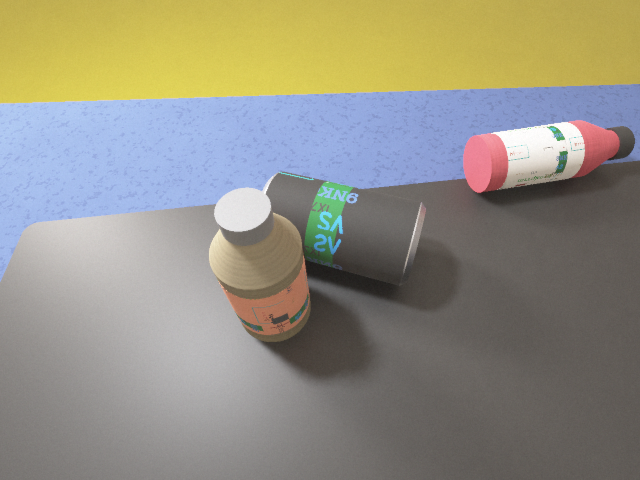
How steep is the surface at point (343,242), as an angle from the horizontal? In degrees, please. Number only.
54

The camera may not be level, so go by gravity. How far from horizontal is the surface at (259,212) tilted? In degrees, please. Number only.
0

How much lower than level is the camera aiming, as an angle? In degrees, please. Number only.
55

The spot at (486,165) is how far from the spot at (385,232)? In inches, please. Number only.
5.3

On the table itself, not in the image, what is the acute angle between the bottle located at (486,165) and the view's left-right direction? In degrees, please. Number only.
9

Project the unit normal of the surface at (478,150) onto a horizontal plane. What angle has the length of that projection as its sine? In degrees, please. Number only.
90

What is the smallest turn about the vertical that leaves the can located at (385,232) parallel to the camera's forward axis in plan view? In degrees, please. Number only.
67

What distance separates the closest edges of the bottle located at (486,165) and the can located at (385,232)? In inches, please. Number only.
3.0

